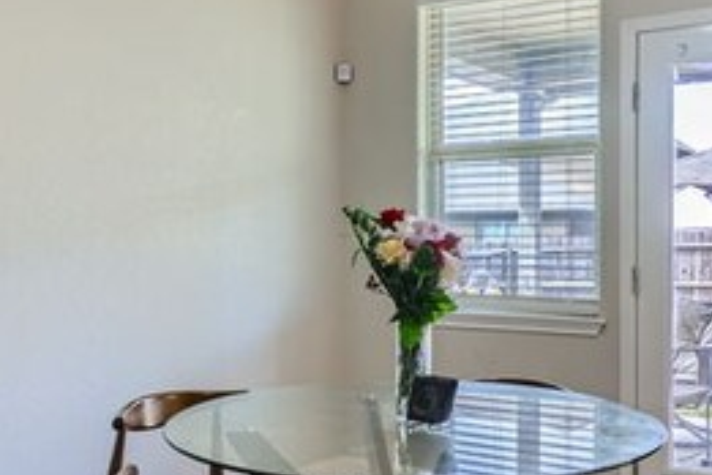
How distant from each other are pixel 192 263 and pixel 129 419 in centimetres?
113

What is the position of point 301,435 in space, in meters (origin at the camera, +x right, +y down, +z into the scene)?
(-0.13, 0.48, 2.14)

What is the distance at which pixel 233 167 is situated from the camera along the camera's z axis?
3.65m

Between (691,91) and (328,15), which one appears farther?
(328,15)

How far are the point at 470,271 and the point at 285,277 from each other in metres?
0.81

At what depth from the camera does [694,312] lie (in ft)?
10.5

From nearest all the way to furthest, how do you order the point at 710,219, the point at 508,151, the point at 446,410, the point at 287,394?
the point at 446,410
the point at 287,394
the point at 710,219
the point at 508,151

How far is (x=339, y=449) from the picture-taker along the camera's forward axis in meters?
1.99

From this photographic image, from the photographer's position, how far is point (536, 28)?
3702 millimetres

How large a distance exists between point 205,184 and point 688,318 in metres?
1.92

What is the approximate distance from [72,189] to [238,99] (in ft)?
2.91

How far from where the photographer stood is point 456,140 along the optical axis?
12.9ft

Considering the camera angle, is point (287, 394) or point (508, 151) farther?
point (508, 151)

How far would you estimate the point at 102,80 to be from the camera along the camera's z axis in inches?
123

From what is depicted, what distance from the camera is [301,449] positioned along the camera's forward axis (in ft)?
6.59

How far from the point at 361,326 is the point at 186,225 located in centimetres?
111

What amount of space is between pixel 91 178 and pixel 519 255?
1.75 m

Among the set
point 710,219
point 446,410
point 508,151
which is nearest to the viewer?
point 446,410

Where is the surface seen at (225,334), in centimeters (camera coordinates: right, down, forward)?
(-52, 39, 361)

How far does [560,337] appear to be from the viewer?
3.57 m

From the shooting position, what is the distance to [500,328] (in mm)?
3741

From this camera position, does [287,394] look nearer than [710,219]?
Yes

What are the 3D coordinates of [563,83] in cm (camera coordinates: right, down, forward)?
(86, -64, 363)
